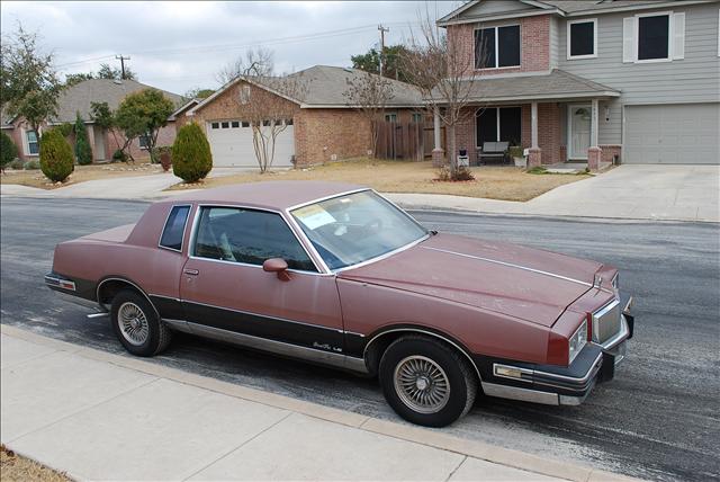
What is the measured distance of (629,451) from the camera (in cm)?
414

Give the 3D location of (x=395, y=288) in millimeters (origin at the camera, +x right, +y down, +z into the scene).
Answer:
(242, 327, 4539)

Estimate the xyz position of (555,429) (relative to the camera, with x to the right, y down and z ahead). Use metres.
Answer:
(1.32, 1.27, 4.49)

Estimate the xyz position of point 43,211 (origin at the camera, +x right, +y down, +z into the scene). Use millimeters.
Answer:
(-9350, -880, 19625)

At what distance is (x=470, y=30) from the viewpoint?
26688 mm

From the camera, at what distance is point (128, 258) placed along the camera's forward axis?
6.05 metres

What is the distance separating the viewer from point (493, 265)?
4.99m

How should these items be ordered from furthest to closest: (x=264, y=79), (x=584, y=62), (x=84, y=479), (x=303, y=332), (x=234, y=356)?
(x=264, y=79) → (x=584, y=62) → (x=234, y=356) → (x=303, y=332) → (x=84, y=479)

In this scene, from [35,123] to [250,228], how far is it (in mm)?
32939

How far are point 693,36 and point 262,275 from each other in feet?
77.7

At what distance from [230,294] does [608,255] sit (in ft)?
22.1

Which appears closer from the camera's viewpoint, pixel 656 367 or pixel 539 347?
pixel 539 347

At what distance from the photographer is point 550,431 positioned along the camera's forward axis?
446 centimetres

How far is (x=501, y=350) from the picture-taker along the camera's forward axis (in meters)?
4.12

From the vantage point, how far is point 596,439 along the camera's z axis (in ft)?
14.2

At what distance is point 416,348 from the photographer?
4.41 m

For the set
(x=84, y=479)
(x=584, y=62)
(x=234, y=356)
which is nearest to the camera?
(x=84, y=479)

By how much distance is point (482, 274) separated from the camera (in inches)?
188

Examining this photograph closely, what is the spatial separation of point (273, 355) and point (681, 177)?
18.7 m

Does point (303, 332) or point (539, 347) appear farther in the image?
point (303, 332)

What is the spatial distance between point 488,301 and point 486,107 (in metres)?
23.4

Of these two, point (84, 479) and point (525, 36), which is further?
point (525, 36)

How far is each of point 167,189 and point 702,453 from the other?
882 inches
